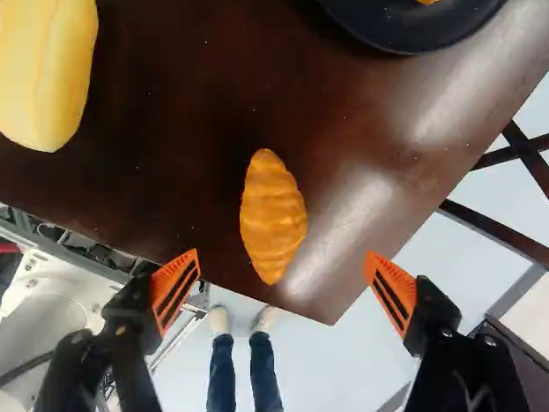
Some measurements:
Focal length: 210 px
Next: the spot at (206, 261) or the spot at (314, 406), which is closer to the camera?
The spot at (206, 261).
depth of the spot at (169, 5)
15.7 cm.
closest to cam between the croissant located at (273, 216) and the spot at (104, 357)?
The spot at (104, 357).
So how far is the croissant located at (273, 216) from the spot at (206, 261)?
10.6 cm.
